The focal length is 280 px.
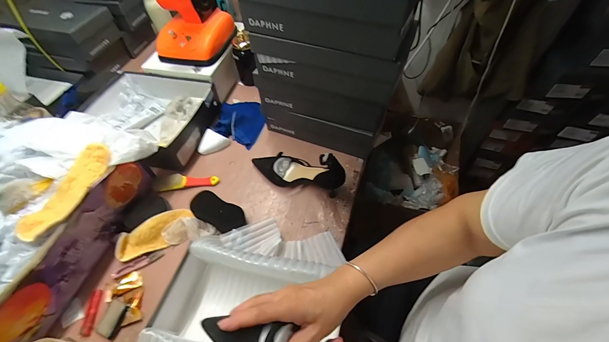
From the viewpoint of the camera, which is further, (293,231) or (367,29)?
(293,231)

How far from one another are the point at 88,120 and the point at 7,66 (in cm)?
45.0

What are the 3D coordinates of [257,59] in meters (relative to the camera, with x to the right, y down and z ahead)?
(-0.098, -0.235, 0.582)

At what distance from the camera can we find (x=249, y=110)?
2.637 feet

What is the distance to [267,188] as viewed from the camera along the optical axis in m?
0.677

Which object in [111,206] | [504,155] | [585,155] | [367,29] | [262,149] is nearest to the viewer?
[585,155]

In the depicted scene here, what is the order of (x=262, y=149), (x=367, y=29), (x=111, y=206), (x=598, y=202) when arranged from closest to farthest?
(x=598, y=202) → (x=367, y=29) → (x=111, y=206) → (x=262, y=149)

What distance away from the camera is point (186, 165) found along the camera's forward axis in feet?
2.381

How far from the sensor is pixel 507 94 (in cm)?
95.8

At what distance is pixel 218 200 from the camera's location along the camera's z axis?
0.617m

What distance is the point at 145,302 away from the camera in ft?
1.750

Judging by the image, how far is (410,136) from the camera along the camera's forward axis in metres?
1.181

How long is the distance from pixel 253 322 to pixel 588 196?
1.065 feet

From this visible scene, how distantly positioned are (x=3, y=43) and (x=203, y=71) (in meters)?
0.533

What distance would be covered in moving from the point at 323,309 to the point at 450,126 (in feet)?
3.502

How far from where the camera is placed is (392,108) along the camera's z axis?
3.734 ft

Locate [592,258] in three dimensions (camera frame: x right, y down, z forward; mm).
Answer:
(197, 60, 189)

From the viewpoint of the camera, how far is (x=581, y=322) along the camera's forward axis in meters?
0.179

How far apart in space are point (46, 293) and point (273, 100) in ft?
1.898

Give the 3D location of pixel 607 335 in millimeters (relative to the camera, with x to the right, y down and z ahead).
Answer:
(182, 99, 166)

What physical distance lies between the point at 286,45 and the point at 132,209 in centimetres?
48.4

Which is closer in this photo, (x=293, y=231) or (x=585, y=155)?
(x=585, y=155)

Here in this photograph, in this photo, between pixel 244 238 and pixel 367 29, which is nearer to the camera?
pixel 367 29
